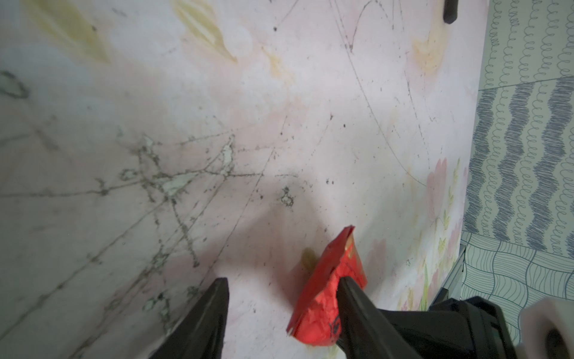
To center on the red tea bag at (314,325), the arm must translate right.
